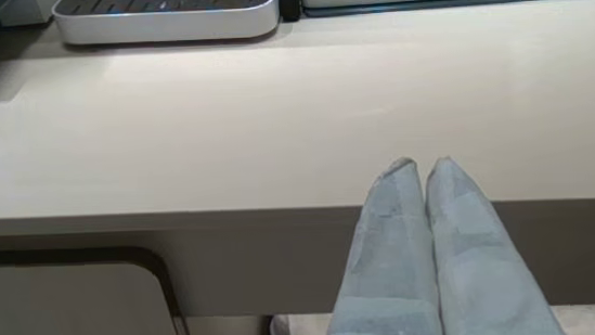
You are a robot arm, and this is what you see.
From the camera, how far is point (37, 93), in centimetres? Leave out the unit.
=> 58.1
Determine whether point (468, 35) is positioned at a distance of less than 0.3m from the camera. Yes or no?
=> No
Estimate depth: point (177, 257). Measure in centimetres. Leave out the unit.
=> 46.6
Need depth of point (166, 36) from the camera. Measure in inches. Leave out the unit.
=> 24.6
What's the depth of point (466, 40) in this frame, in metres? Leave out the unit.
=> 0.593
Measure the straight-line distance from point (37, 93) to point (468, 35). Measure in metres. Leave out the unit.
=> 0.352
